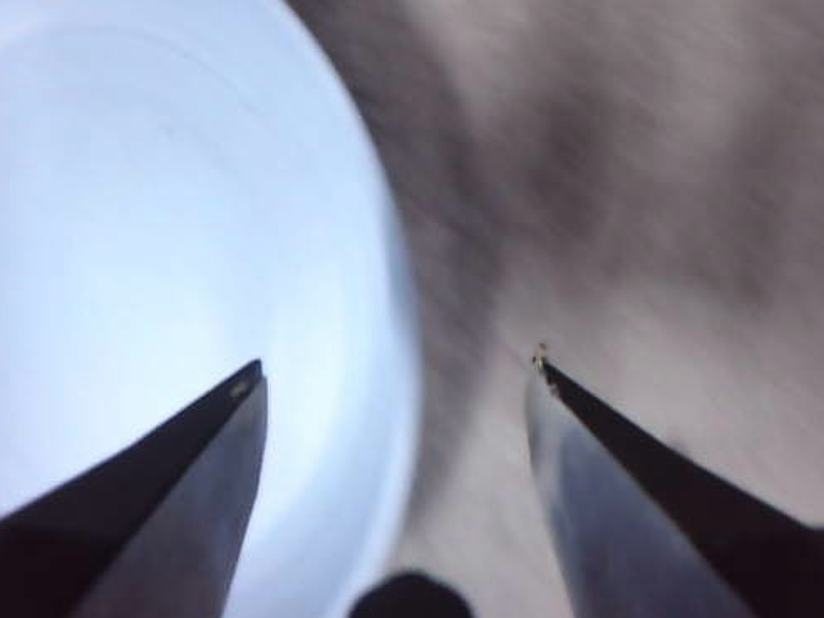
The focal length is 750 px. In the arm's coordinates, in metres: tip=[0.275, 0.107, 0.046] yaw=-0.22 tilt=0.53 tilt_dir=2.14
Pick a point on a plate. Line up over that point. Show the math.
Plate: at (123, 198)
Going straight down, the gripper lands at: (462, 348)
Error right in the picture ≈ -0.093 m
Error up in the picture ≈ 0.034 m
Picture right, in the arm's axes = (cos(yaw), sin(yaw)) = (cos(-0.22), sin(-0.22)) = (0.976, -0.218)
Picture up, in the arm's axes = (-sin(yaw), cos(yaw)) = (0.218, 0.976)
Move = error right × picture right + error up × picture up = -0.093 × (0.976, -0.218) + 0.034 × (0.218, 0.976) = (-0.083, 0.053) m
Target = tip + move = (0.275, 0.107) + (-0.083, 0.053) = (0.192, 0.160) m
Distance to move = √((-0.083)² + 0.053²) = 0.098 m
Lined up before the move (within 0.02 m)? 0.098 ≥ 0.02, so no
